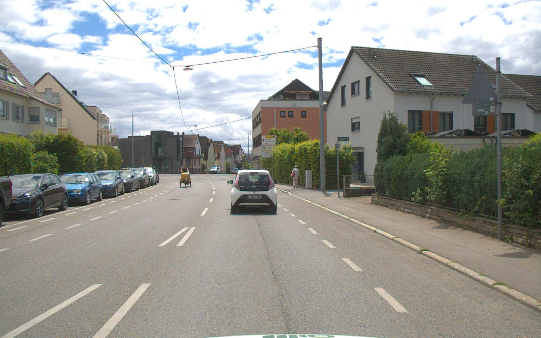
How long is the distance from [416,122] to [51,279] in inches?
1209

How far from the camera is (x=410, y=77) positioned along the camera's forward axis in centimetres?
3454

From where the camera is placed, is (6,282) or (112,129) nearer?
(6,282)

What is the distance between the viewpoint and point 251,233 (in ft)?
35.6

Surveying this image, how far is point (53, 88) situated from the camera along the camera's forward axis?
2283 inches

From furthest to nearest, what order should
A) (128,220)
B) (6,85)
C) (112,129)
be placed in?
(112,129) → (6,85) → (128,220)

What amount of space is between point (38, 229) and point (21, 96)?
33.6 m

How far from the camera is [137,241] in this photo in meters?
9.64

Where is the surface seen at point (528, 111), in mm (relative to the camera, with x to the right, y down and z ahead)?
(24058, -4934, 43120)

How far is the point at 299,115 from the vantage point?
212 ft

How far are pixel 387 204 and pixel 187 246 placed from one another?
32.1ft

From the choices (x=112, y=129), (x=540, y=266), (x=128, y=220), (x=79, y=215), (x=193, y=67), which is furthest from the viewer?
(x=112, y=129)

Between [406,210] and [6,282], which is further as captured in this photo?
[406,210]

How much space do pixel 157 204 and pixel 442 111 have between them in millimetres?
22356

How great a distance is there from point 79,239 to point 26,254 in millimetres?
1660

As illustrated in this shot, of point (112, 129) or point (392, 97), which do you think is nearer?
point (392, 97)

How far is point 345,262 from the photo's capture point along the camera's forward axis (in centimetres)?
736

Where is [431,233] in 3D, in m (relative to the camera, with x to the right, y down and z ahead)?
(3.56, 1.46, 10.34)

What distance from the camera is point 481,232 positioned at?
400 inches

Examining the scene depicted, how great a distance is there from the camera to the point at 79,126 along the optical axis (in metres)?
58.7

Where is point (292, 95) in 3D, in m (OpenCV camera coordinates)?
(2.67, -10.01, 68.00)

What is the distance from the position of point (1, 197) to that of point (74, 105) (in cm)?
4943

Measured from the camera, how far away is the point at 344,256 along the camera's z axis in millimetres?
7980
